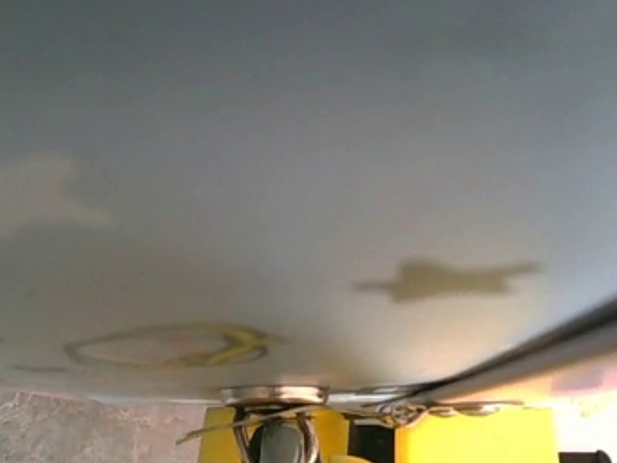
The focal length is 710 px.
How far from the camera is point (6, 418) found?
0.168m

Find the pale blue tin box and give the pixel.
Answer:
(239, 69)

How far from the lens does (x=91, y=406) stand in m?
0.208

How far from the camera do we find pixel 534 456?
12.3 centimetres

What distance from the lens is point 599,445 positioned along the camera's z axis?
683mm
